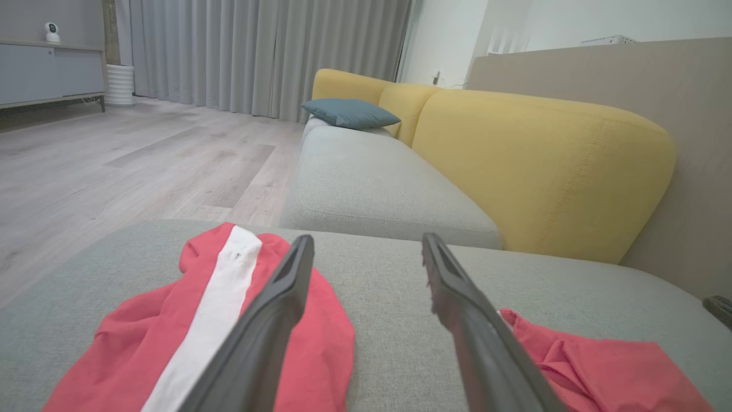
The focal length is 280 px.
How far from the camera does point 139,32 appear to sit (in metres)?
2.945

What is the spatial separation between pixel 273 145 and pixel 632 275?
232.8cm

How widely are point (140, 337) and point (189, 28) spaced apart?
13.069 ft

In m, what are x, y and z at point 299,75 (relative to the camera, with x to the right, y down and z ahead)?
(-0.811, -1.732, 3.359)

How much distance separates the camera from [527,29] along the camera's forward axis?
1.634 meters

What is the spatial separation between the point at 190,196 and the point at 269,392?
1426 mm

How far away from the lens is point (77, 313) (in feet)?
0.803

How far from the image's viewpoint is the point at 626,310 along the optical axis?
1.311ft

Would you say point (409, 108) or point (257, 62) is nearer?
point (409, 108)

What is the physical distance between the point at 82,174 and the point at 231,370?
1.778 meters

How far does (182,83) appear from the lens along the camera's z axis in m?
3.215

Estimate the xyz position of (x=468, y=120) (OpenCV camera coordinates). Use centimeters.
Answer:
(39.0, -37.4, 105.9)

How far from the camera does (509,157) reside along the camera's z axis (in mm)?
806

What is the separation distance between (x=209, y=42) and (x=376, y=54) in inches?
75.19

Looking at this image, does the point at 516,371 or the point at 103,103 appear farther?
the point at 103,103

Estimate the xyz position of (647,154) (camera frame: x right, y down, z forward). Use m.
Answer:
(0.625, -0.143, 0.593)

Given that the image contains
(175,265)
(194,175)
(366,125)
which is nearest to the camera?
(175,265)

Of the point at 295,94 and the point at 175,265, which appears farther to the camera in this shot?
the point at 295,94

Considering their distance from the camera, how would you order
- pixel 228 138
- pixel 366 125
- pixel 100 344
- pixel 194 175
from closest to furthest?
pixel 100 344 → pixel 194 175 → pixel 366 125 → pixel 228 138

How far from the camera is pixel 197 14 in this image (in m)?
2.949

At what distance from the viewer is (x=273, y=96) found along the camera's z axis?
3413 mm

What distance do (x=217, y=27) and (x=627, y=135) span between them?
3845 mm

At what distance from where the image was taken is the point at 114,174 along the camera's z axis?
4.275 ft
